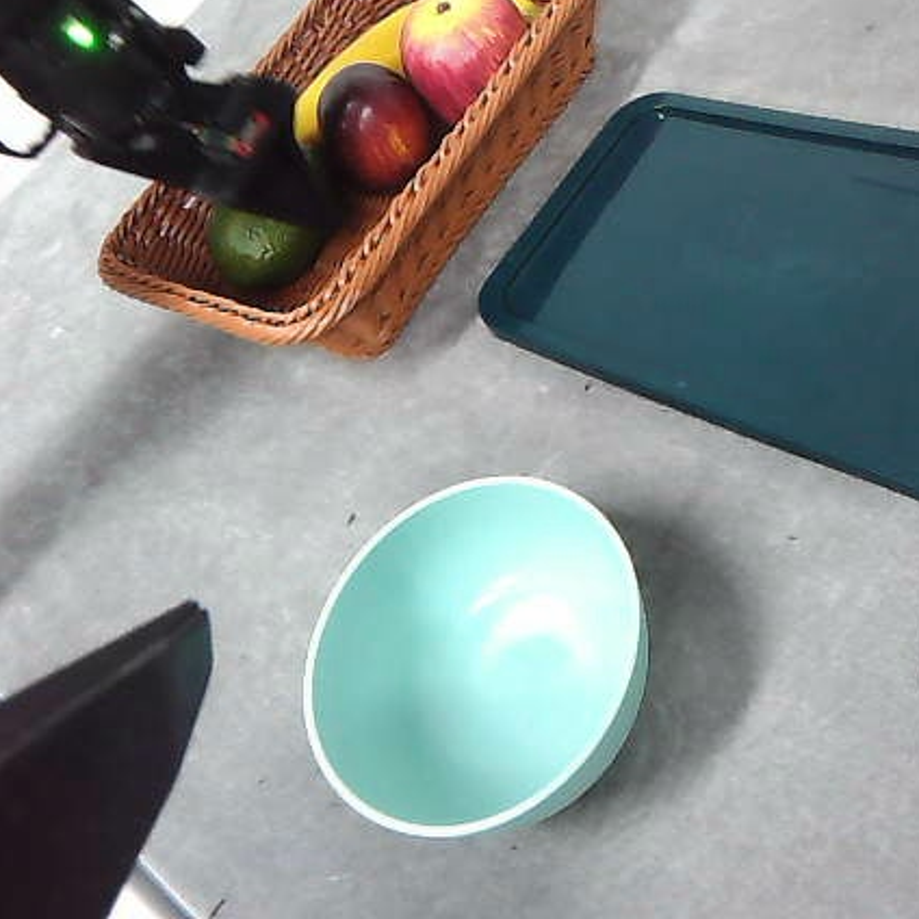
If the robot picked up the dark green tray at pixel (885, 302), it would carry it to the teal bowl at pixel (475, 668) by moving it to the left in the frame.
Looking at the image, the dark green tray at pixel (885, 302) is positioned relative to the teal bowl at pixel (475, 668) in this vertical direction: up.
